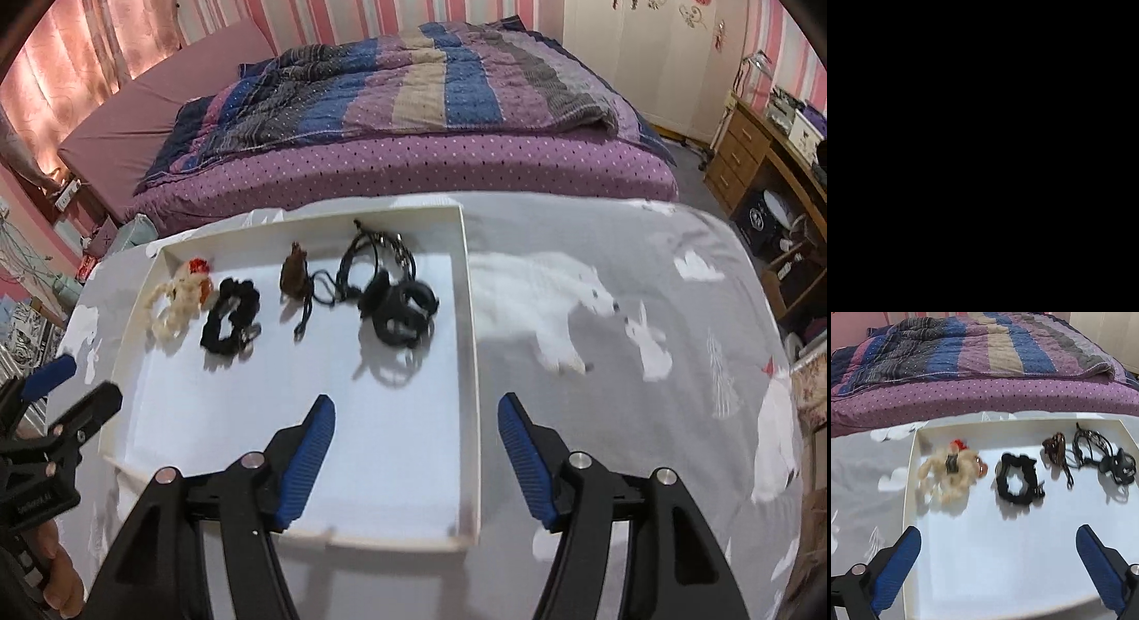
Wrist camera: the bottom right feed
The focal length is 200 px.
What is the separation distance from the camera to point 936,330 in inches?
49.13

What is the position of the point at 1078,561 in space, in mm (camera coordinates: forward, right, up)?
(191, 103, -107)

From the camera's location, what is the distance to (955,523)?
0.23m

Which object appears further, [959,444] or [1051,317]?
[1051,317]

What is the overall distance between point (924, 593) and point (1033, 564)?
0.12 meters

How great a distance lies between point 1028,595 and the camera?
173 millimetres

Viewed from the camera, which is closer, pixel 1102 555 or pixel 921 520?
pixel 1102 555

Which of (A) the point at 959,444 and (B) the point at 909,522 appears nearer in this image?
(B) the point at 909,522

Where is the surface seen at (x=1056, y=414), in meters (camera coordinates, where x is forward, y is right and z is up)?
(0.350, 0.131, 0.095)

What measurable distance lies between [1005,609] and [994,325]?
1724 mm

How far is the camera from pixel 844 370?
1046 millimetres

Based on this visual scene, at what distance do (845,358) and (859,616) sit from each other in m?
1.64

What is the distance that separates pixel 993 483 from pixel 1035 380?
0.82 meters

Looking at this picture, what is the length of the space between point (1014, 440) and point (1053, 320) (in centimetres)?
213.8

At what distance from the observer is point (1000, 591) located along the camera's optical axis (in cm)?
17.8

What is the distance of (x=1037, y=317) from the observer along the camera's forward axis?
1721mm

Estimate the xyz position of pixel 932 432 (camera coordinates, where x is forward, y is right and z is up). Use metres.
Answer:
(0.277, -0.075, 0.048)

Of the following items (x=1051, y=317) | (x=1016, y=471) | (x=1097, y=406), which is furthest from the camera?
(x=1051, y=317)

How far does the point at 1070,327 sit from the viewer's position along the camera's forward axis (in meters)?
1.54

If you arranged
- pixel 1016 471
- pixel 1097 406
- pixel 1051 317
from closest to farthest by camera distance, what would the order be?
pixel 1016 471 < pixel 1097 406 < pixel 1051 317

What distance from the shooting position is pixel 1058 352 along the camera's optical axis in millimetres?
1017

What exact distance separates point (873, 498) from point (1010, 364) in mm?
911

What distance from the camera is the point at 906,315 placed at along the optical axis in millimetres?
1976
